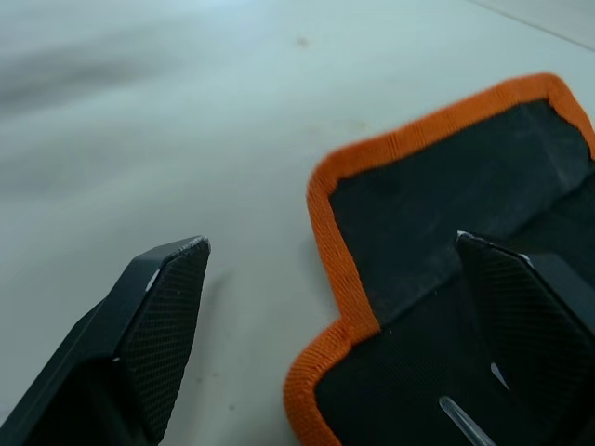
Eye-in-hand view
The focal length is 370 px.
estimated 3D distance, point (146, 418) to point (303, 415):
43 mm.
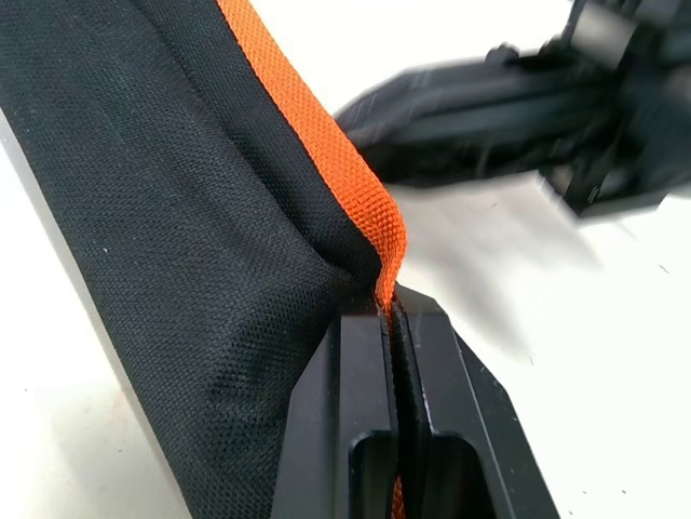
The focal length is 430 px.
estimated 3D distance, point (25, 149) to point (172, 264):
58 mm.
